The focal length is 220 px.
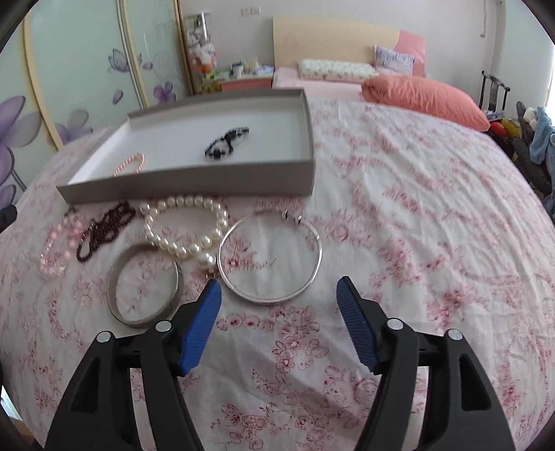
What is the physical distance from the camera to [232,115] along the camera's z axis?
0.962 feet

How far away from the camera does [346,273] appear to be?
0.133 m

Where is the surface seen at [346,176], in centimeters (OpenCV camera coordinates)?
(6.4, -4.6, 19.4)

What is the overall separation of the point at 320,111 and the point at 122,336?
1.165ft

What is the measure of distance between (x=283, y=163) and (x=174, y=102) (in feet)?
0.933

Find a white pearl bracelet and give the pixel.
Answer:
(183, 201)

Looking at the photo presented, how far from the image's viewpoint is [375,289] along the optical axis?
0.124m

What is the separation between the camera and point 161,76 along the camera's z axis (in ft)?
4.298

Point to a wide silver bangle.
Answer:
(113,290)

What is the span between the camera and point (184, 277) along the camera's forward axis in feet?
0.448

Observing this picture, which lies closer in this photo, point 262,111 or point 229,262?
point 229,262

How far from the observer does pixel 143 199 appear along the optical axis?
188 millimetres

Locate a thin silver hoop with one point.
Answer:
[317,258]

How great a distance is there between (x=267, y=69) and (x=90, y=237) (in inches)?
78.22

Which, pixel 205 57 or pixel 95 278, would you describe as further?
pixel 205 57

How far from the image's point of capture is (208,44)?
141.0 cm

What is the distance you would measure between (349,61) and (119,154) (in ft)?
6.870

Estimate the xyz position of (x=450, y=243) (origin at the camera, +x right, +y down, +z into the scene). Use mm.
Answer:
(142, 15, 139)

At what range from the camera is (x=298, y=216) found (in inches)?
6.51

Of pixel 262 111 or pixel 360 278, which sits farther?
pixel 262 111
